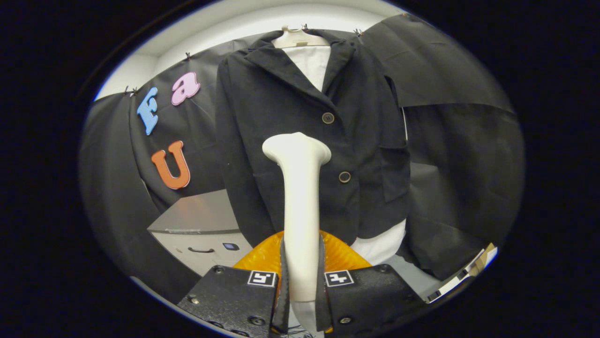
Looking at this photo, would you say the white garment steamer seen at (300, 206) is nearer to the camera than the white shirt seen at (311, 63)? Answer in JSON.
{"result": true}

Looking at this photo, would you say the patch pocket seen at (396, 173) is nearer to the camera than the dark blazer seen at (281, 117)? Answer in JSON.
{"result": false}

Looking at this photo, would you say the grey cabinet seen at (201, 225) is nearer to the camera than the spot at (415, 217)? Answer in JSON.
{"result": true}

